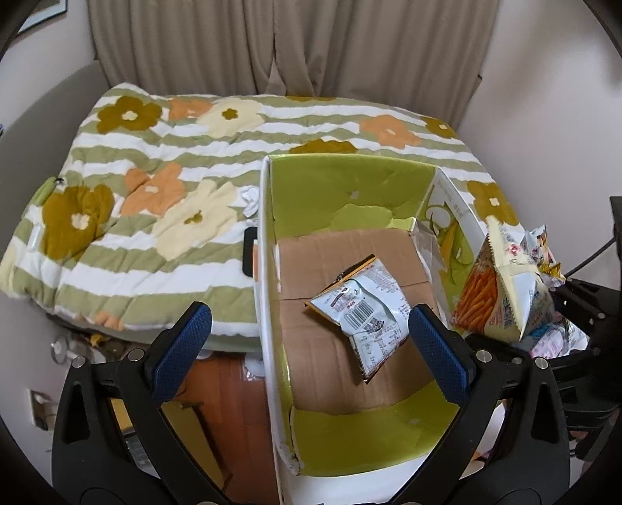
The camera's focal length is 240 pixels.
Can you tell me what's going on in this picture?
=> Black gripper fingers with blue pads reach over an open box holding a snack packet, with more packets to the right and a bed with a flowery cover behind.
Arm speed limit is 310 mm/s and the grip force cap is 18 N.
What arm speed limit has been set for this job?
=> 310 mm/s
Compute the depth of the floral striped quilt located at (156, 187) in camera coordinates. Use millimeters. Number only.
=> 594
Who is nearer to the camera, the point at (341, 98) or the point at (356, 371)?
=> point at (356, 371)
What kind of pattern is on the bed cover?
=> Large flowers over green and white stripes
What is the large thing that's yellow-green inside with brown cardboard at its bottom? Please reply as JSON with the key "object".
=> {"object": "cardboard box"}
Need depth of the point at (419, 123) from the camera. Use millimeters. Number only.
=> 1070
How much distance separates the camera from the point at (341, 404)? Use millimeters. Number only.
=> 218
